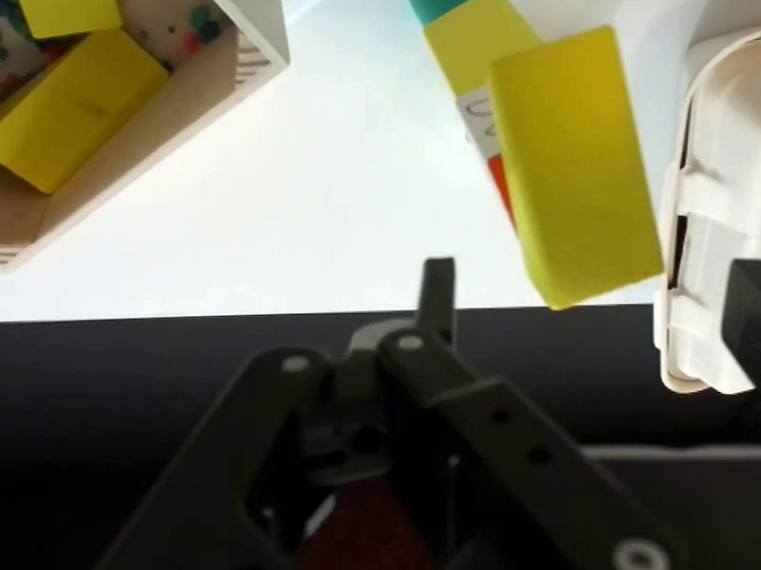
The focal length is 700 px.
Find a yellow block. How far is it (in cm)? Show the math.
Position in the image: (69, 109)
Edges: (7, 167), (136, 43)
Span in the image = sqrt((136 - 7)^2 + (167 - 43)^2) = 179 px
Physical span: about 6.8 cm
Depth = focal length * physical span / span in the image = 700 * 6.8 / 179 = 26.6 cm
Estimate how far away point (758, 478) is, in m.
0.093
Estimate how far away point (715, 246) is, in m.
0.358
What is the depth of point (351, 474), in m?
0.118
